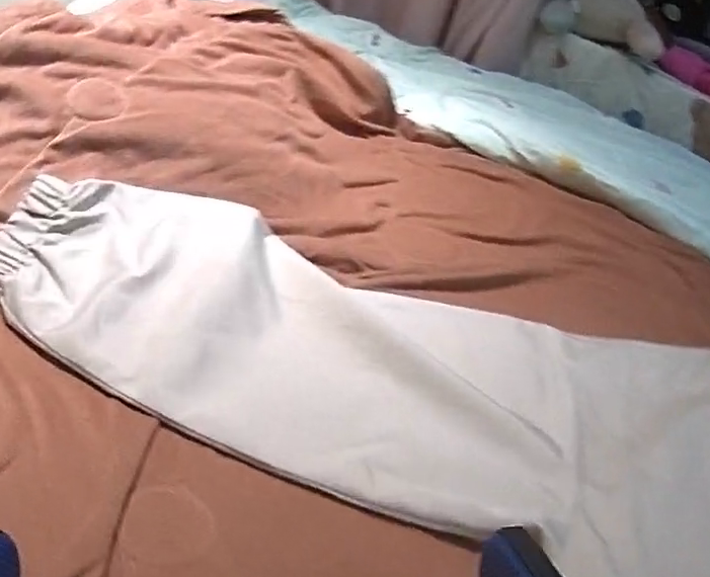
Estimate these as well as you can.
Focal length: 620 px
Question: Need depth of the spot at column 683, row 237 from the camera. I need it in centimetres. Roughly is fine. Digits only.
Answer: 92

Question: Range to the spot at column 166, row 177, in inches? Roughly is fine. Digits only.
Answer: 21

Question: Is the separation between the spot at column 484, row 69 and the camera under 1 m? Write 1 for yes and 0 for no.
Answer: 0

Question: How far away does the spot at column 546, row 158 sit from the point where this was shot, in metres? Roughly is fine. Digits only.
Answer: 0.94

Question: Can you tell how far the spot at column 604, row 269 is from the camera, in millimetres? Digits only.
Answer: 745

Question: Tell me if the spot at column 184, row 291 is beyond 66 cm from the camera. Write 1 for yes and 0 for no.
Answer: 0

